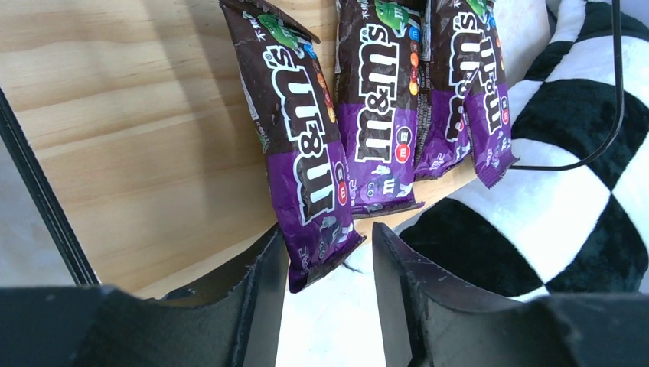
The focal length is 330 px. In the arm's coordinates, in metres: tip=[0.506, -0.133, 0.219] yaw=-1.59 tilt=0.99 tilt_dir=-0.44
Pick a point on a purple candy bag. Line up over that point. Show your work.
Purple candy bag: at (285, 87)
Spot straight below the gripper: (329, 226)
Offset right in the image ≈ -0.027 m
Offset up in the image ≈ 0.056 m
Image right, in the arm's axes = (cos(yaw), sin(yaw)) = (cos(-1.59), sin(-1.59)) = (-0.019, -1.000)
Image up, in the arm's axes = (-sin(yaw), cos(yaw)) = (1.000, -0.019)
Move = offset right × image right + offset up × image up = -0.027 × (-0.019, -1.000) + 0.056 × (1.000, -0.019) = (0.057, 0.026) m
Target = tip + move = (0.506, -0.133) + (0.057, 0.026) = (0.563, -0.107) m
Length of the move = √(0.057² + 0.026²) = 0.063 m
Lined up before moving (within 0.02 m)? 0.063 ≥ 0.02, so no
